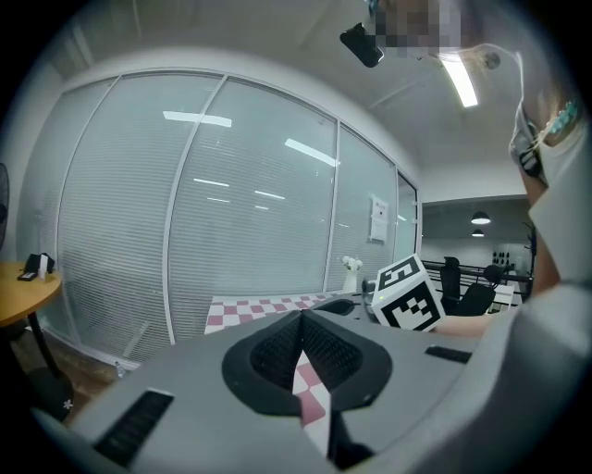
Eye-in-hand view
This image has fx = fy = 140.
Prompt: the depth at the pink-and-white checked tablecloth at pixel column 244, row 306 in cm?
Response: Approximately 67 cm.

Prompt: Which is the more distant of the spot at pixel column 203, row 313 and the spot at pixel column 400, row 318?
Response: The spot at pixel column 203, row 313.

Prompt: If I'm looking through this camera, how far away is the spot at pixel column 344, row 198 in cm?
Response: Approximately 114 cm.

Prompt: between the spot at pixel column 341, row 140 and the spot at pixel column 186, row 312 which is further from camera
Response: The spot at pixel column 341, row 140.

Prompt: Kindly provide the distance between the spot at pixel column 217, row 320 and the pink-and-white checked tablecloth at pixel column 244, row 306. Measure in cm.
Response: Approximately 18 cm.

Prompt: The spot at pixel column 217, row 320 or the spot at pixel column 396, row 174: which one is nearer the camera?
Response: The spot at pixel column 217, row 320.

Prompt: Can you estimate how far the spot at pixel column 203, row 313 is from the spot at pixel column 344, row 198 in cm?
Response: Approximately 133 cm.

